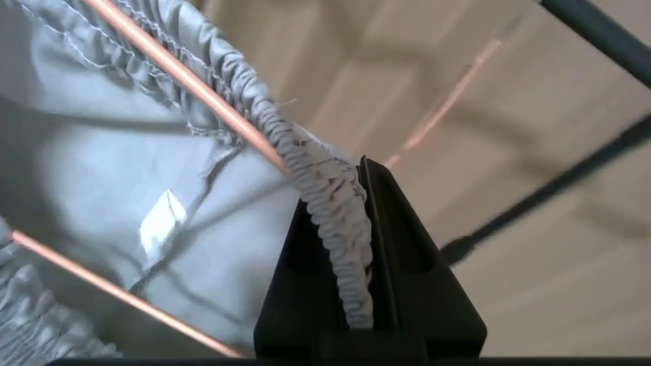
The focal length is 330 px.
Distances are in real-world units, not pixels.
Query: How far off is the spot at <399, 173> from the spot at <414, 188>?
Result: 6 centimeters
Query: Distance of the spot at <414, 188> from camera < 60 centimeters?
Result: No
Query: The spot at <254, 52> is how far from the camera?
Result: 64 centimeters
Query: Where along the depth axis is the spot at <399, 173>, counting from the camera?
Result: 76 centimeters
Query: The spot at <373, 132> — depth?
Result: 70 centimeters
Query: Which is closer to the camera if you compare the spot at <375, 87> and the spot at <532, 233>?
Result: The spot at <375, 87>
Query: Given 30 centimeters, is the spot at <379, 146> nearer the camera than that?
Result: No
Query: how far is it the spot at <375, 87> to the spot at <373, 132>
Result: 10 centimeters
